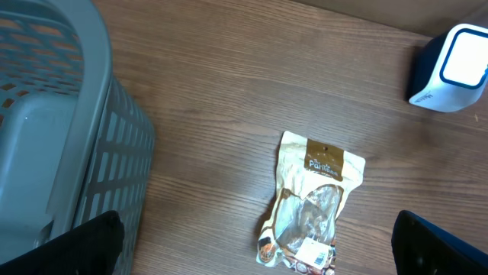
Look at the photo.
**Question:** In the photo, does the snack bag at (x=319, y=170) appear to the left of the hand?
A: Yes B: No
**Answer:** B

**Question:** Must the jaws be moved left so they line up with the grey slatted basket at (x=77, y=130)?
A: Yes B: No
**Answer:** A

**Question:** wrist camera vertical offset from the tool axis to the grey slatted basket at (x=77, y=130)
**Answer:** up 0.9 centimetres

**Question:** How far ahead of the fingertips, along the approach axis, is the snack bag at (x=319, y=170)?
A: 54.5 centimetres B: 27.4 centimetres C: 108.4 centimetres D: 215.6 centimetres
**Answer:** B

**Question:** Along the gripper's pointing direction, how far is the fingertip plane from the grey slatted basket at (x=77, y=130)?
A: 6.8 centimetres B: 20.9 centimetres C: 12.0 centimetres
**Answer:** A

